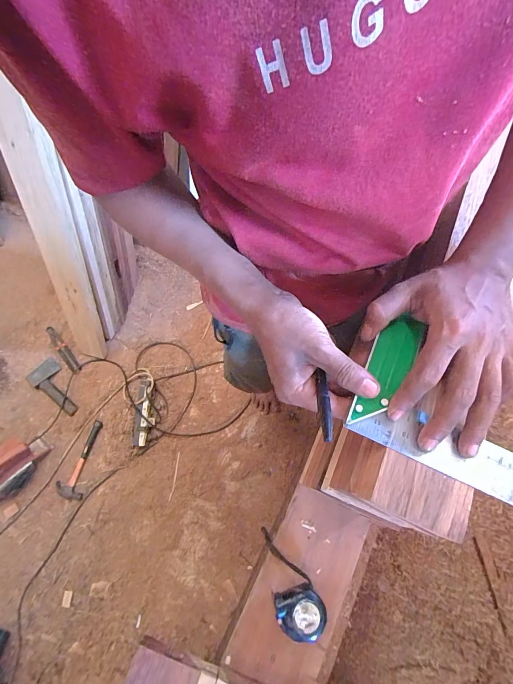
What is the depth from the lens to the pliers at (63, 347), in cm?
133.7
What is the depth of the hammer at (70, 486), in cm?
119.2
